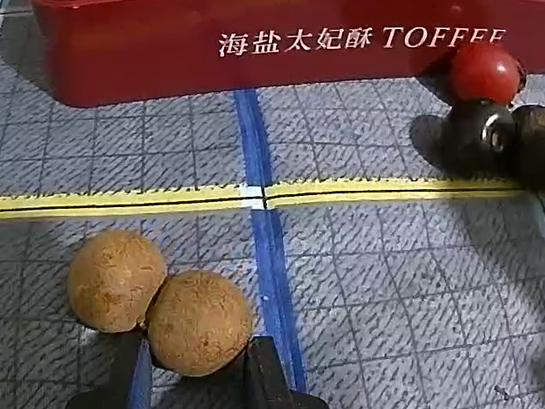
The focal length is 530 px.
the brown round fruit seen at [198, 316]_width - 2.3 centimeters.
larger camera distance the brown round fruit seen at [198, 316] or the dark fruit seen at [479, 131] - The dark fruit.
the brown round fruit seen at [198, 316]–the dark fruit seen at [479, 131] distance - 11.2 centimeters.
